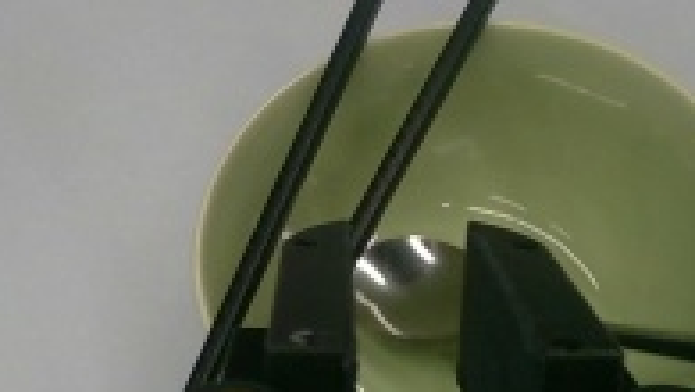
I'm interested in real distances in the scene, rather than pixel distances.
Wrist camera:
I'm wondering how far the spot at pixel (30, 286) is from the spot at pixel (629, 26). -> approx. 23.5 centimeters
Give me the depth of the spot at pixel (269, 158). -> approx. 19.6 centimeters
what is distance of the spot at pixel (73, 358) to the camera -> approx. 23.6 centimeters
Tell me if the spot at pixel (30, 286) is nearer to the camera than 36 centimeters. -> yes
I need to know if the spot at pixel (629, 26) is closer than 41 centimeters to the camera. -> yes
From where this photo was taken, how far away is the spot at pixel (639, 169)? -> approx. 19.8 centimeters
